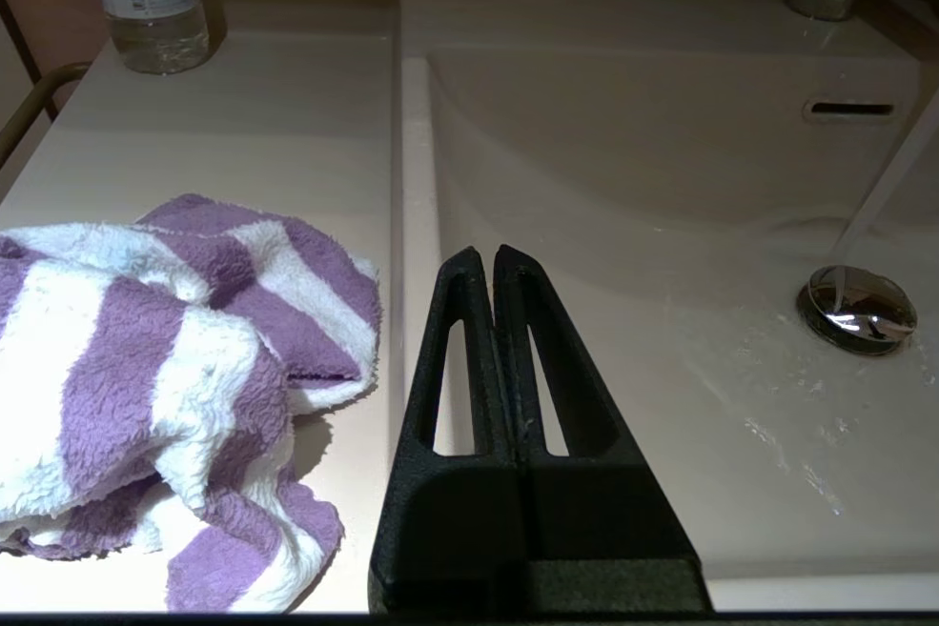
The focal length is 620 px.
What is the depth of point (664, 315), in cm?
37.4
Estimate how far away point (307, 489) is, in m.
0.231
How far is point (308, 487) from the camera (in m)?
0.232
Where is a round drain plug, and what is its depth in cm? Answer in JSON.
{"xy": [858, 309], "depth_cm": 37.7}
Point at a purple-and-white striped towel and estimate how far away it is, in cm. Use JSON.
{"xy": [80, 383], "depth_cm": 17.8}
